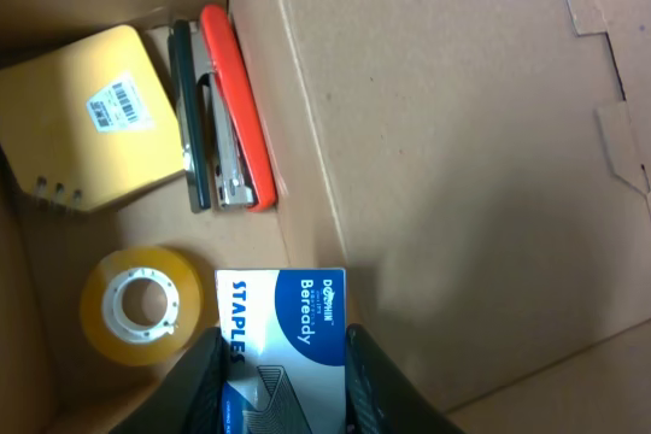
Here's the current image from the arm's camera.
Counting pixel columns from the left edge, does the tape roll come before the middle column?
yes

Does a leftward nudge carry the tape roll toward the centre or away from the centre of the image?
away from the centre

